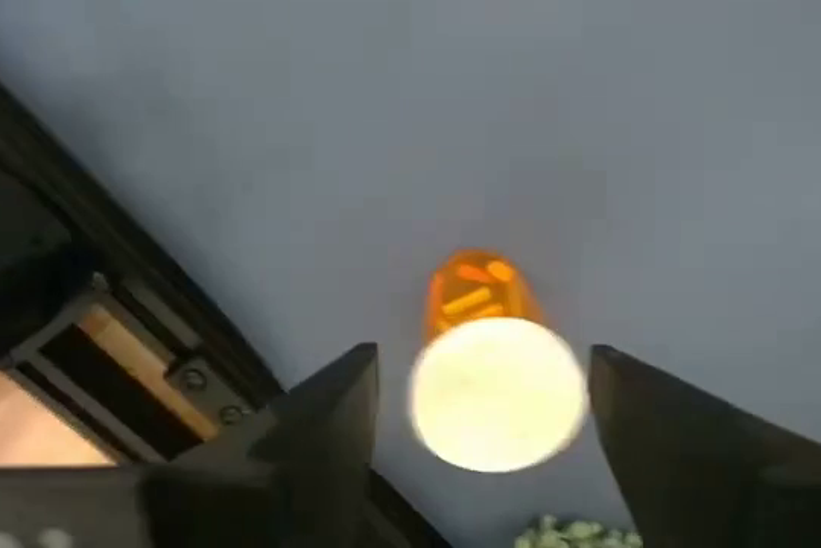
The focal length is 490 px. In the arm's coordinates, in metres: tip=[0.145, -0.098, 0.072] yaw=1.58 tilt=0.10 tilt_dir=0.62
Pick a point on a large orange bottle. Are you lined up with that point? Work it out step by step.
Large orange bottle: at (485, 366)
Going straight down, the gripper lands at: (478, 333)
Error right in the picture ≈ 0.002 m
Error up in the picture ≈ -0.008 m
Picture right, in the arm's axes = (cos(yaw), sin(yaw)) = (cos(1.58), sin(1.58)) = (-0.009, 1.000)
Picture up, in the arm's axes = (-sin(yaw), cos(yaw)) = (-1.000, -0.009)
Move = error right × picture right + error up × picture up = 0.002 × (-0.009, 1.000) + (-0.008) × (-1.000, -0.009) = (0.008, 0.002) m
Goal = tip + move = (0.145, -0.098) + (0.008, 0.002) = (0.153, -0.096) m
Distance to move = √(0.008² + 0.002²) = 0.008 m
Lined up (within 0.02 m)? 0.008 < 0.02, so yes
